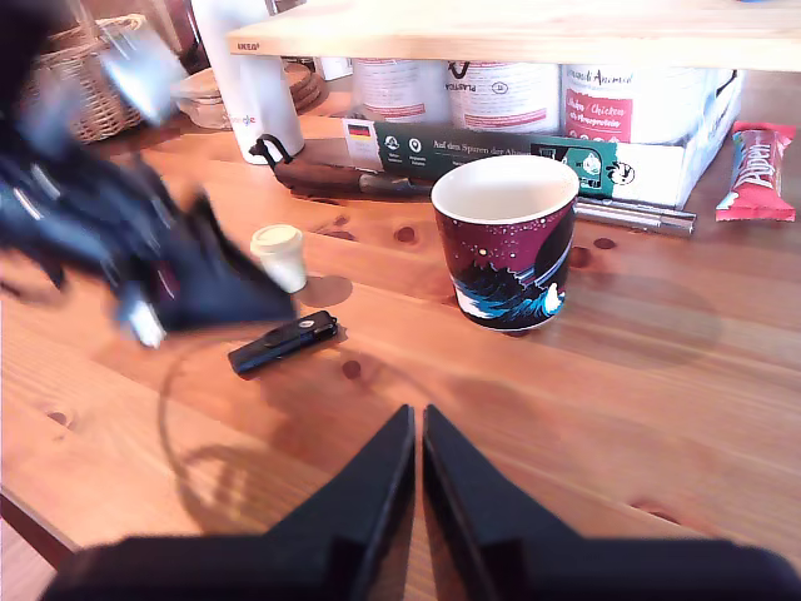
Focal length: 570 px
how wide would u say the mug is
75 mm

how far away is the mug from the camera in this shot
309 mm

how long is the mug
110 mm

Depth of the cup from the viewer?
403 mm

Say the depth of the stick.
364 mm

